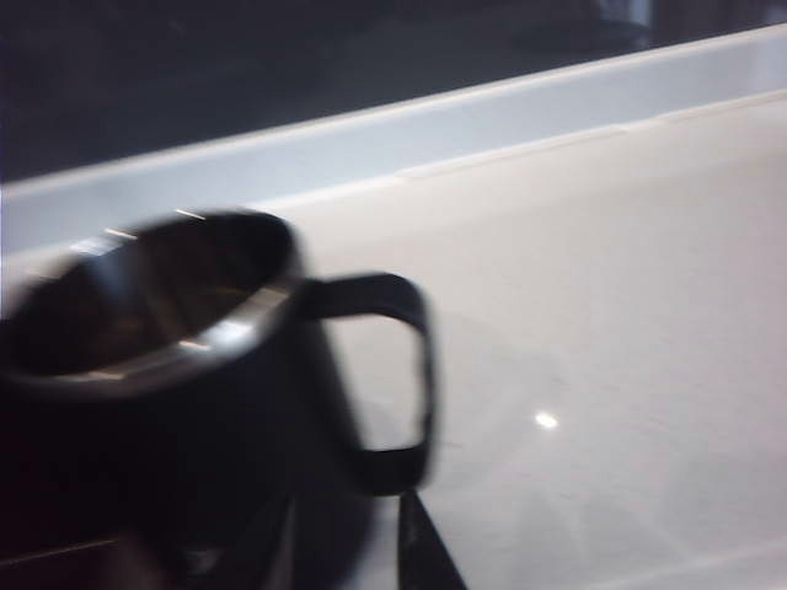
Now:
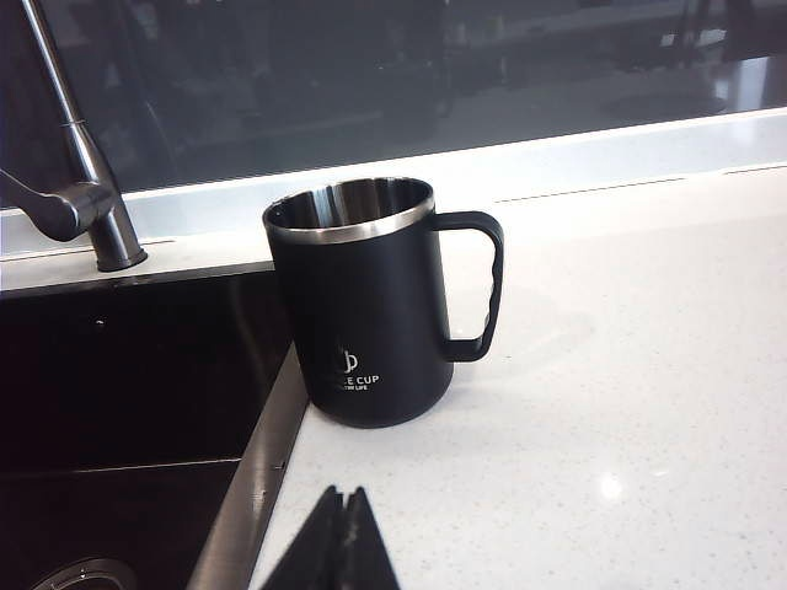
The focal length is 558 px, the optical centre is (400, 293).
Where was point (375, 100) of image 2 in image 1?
[238, 52]
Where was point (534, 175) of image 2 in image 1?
[450, 138]
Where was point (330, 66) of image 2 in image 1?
[167, 10]
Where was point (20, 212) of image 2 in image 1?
out of view
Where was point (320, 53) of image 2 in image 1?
out of view
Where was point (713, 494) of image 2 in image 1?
out of view
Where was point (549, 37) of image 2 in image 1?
out of view
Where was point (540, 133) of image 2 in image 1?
[453, 85]
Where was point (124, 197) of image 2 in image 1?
out of view
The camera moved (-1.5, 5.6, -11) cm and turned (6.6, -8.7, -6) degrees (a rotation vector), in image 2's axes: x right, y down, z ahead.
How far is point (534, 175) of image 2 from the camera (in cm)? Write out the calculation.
Same point in image 1: (450, 138)
Lens distortion: small
With the camera's turn undone = (450, 138) rotated by (-6.6, 8.7, 6) degrees = (548, 213)
Parallax in y = 213 - 175 = 38 px
Pixels from centre = 213 - 293 = -80 px
Depth = (focal length * move down - pixels from centre * move ahead) / parallax = (558 * 5.6 - (-80) * (-11)) / 38 = (3124.8 - 880) / 38 = 2244.8 / 38 = 59.1 cm
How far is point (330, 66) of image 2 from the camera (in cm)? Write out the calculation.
Same point in image 1: (167, 10)
Lens distortion: small
With the camera's turn undone = (167, 10) rotated by (-6.6, 8.7, 6) degrees = (294, 81)
Parallax in x = 294 - 330 = -36 px
Pixels from centre = 294 - 400 = -106 px
Depth = (focal length * move right - pixels from centre * move ahead) / parallax = (558 * (-1.5) - (-106) * (-11)) / (-36) = (-837 - 1166) / (-36) = -2003 / (-36) = 55.6 cm
